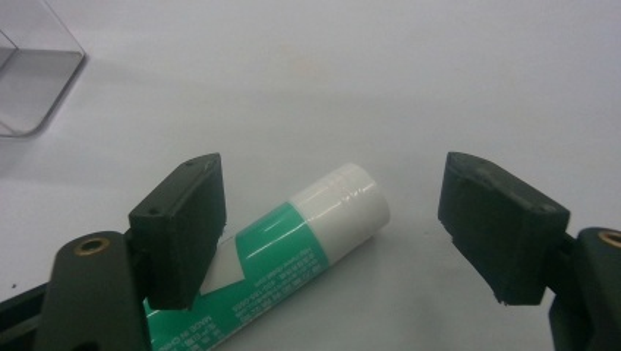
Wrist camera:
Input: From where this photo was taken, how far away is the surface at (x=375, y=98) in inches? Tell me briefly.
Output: The surface at (x=375, y=98) sits about 6.0 inches away.
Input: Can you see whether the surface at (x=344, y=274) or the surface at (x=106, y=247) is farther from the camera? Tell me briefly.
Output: The surface at (x=344, y=274), I'd say.
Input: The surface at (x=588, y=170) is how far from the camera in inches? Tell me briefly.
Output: Estimated at 5.1 inches.
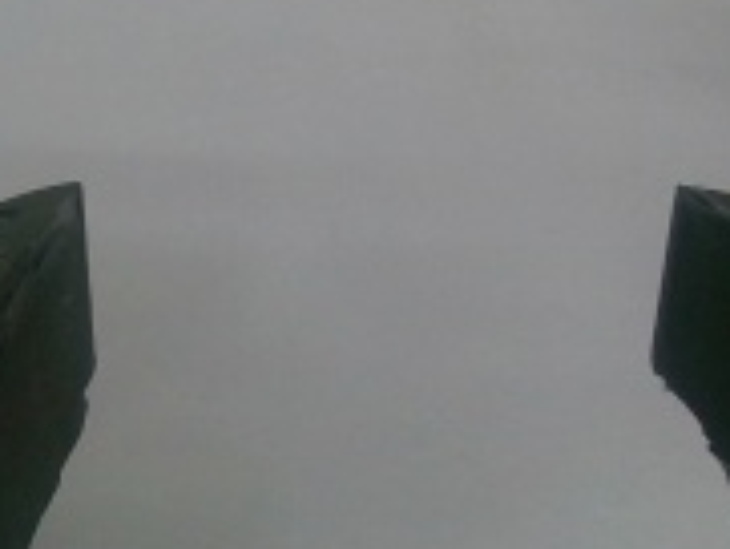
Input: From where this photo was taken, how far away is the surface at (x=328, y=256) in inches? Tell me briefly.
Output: The surface at (x=328, y=256) sits about 6.9 inches away.
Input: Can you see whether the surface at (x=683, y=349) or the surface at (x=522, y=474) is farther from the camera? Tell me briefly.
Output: The surface at (x=522, y=474), I'd say.
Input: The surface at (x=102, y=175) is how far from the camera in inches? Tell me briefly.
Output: Estimated at 6.8 inches.
